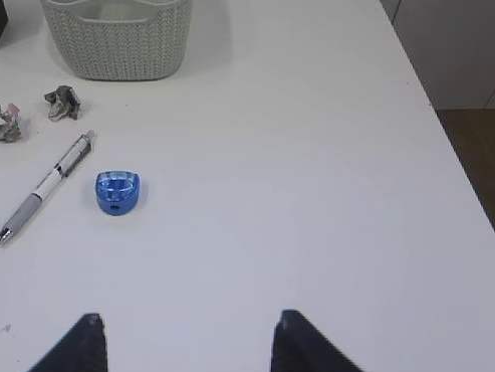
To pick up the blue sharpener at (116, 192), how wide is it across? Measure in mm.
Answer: around 36 mm
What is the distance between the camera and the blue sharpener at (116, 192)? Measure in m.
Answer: around 0.415 m
